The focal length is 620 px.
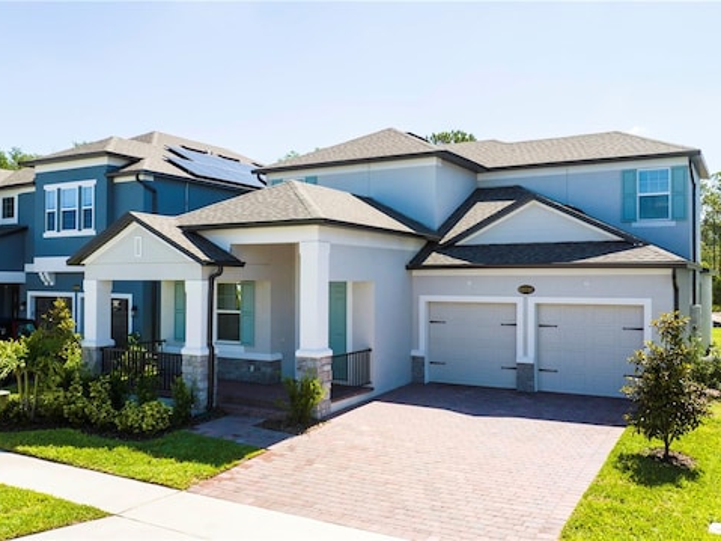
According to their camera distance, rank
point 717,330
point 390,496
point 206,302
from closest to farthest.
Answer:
1. point 390,496
2. point 206,302
3. point 717,330

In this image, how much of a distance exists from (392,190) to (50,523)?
12560 mm

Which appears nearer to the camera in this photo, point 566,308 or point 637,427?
point 637,427

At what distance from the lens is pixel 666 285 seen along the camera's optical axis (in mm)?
13795

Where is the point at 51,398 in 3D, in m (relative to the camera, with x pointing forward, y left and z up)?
(12.01, 6.05, -2.51)

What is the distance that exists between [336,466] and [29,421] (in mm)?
6560

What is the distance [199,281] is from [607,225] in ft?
34.8

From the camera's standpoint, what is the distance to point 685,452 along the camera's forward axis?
9.96 meters

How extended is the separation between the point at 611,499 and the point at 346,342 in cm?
782

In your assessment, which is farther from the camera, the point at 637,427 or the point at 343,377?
the point at 343,377

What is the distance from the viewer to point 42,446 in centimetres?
1043

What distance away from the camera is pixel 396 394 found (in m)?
14.8

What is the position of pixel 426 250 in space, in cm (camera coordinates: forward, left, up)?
(1655, -175, 52)

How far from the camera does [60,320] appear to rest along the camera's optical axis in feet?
43.1

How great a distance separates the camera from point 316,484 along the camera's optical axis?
28.7 ft

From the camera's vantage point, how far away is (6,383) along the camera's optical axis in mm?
16031

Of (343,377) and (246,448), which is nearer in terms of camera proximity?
(246,448)

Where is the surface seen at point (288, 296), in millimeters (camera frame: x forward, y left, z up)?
(16035, 1877, -662)

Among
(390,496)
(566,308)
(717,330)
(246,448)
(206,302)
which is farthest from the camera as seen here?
(717,330)

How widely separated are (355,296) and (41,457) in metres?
7.48

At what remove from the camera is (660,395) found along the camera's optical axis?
9455 millimetres

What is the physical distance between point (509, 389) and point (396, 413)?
3798 millimetres

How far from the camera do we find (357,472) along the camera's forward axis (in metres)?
9.22
